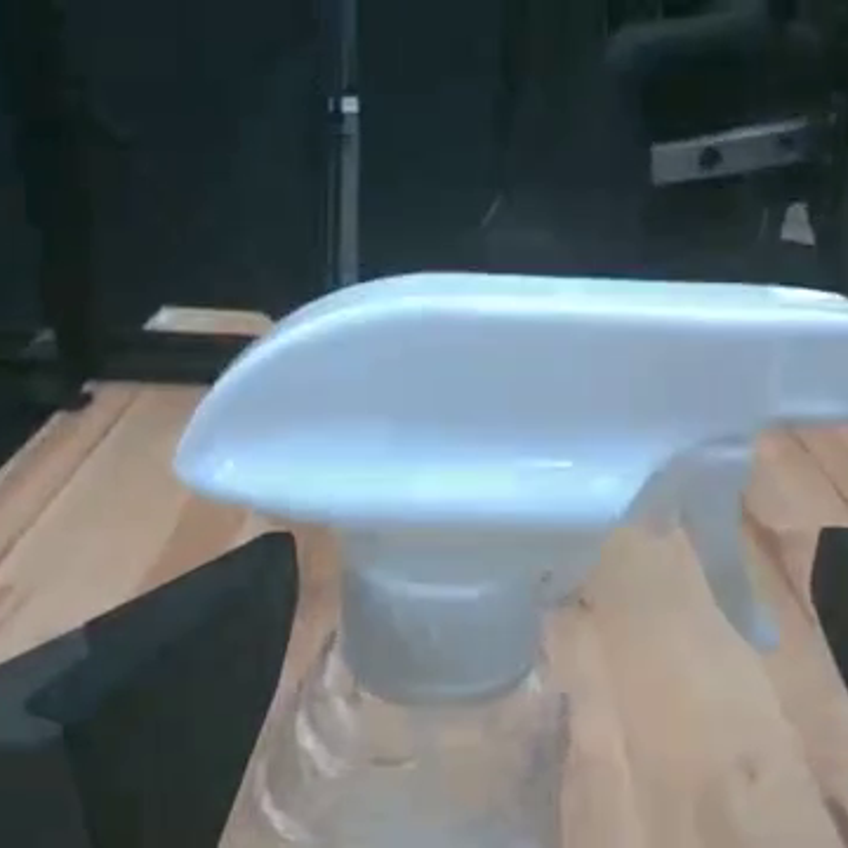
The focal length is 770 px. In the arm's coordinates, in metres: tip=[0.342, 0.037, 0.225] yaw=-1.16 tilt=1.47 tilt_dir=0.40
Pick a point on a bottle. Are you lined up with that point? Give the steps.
Bottle: pixel (469, 415)
Spot straight below the gripper: (556, 557)
Offset right in the picture: about -0.014 m
Offset up in the picture: about -0.006 m (as if seen from straight overhead; perspective puts the point's pixel above the landing spot)
Picture right, in the arm's axes = (cos(yaw), sin(yaw)) = (cos(-1.16), sin(-1.16)) = (0.399, -0.917)
Picture up, in the arm's axes = (-sin(yaw), cos(yaw)) = (0.917, 0.399)
Move = offset right * picture right + offset up * picture up = -0.014 * (0.399, -0.917) + (-0.006) * (0.917, 0.399) = (-0.011, 0.010) m
Target = tip + move = (0.342, 0.037) + (-0.011, 0.010) = (0.331, 0.047) m
Length of the move = sqrt((-0.011)^2 + 0.010^2) = 0.015 m
Lined up (within 0.02 m)? 0.015 < 0.02, so yes
